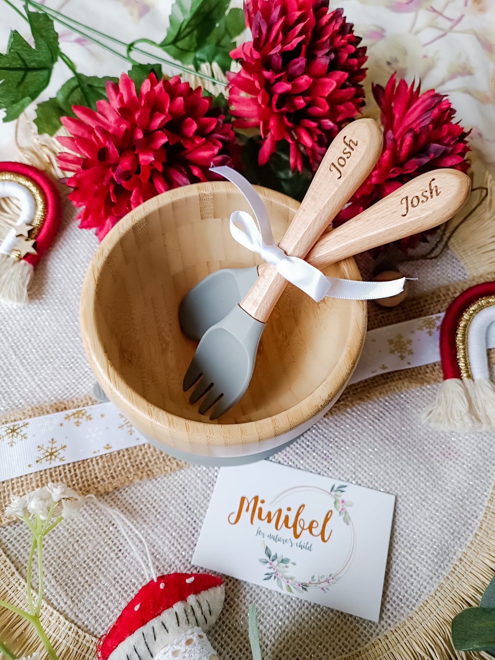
Input: Where along the depth axis is the business card at pixel (299, 536), counting from the camera? Answer in millimetres.
Output: 314 millimetres.
Input: What's the depth to the bamboo baby bowl at pixel (165, 353)? Answer in millimetres.
Output: 326 millimetres.
Input: How far from the camera would you say the hanging string at pixel (121, 528) is? Answer in millimetres.
Output: 313 millimetres.
Input: Estimate how far from the lens the grey silicone fork at pixel (254, 309) is. Answer in millimetres.
Output: 298 millimetres.
Input: How far is the white satin ribbon at pixel (294, 263) from where the picture was taken? Answer in millimetres.
Output: 283 millimetres.
Input: Less than 500 millimetres between the lens and the point at (190, 251)? Yes or no?
Output: Yes.
Input: If I'm looking through this camera, how far away is the point at (159, 518)? Answer in millimetres.
Output: 316 millimetres.
